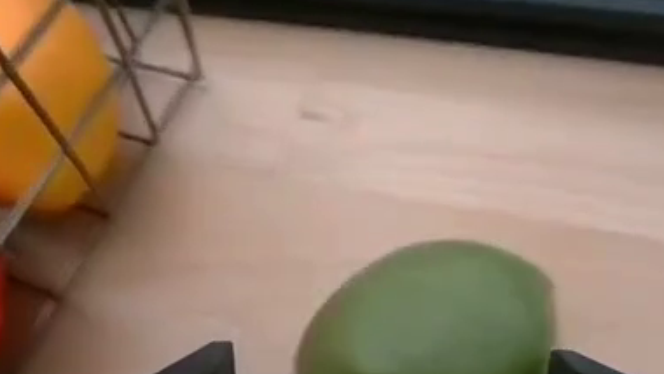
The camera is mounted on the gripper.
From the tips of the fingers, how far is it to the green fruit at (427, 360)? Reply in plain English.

Distance is 0.6 cm.

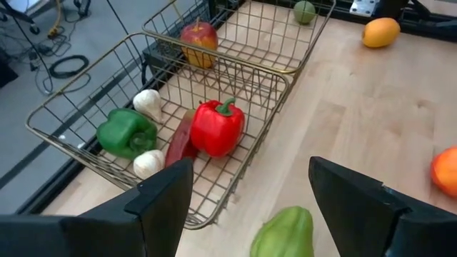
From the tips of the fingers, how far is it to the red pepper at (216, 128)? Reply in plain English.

Distance is 21.9 cm.

